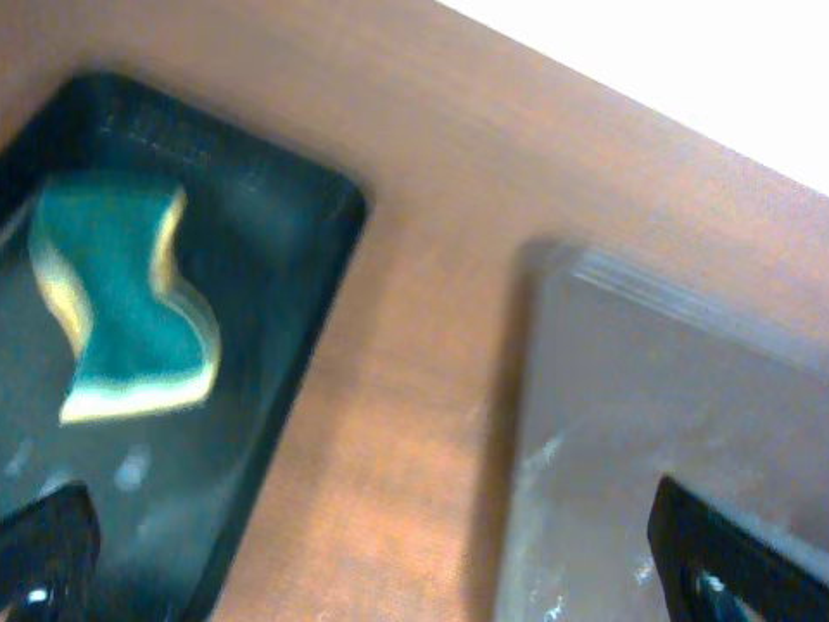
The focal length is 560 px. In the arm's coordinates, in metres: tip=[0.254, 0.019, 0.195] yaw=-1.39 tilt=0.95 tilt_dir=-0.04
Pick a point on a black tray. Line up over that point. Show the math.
Black tray: pixel (291, 346)
Going straight down, the gripper lands at: (249, 560)
Error right in the image ~ 0.012 m
Error up in the image ~ 0.115 m
Image right, in the arm's axes = (cos(yaw), sin(yaw)) = (cos(-1.39), sin(-1.39)) = (0.180, -0.984)
Image up, in the arm's axes = (-sin(yaw), cos(yaw)) = (0.984, 0.180)
Move = error right * image right + error up * image up = 0.012 * (0.180, -0.984) + 0.115 * (0.984, 0.180) = (0.115, 0.009) m
Target = tip + move = (0.254, 0.019) + (0.115, 0.009) = (0.369, 0.028) m
Distance to move = sqrt(0.115**2 + 0.009**2) = 0.115 m
Already lined up (within 0.02 m)? 0.115 >= 0.02, so no
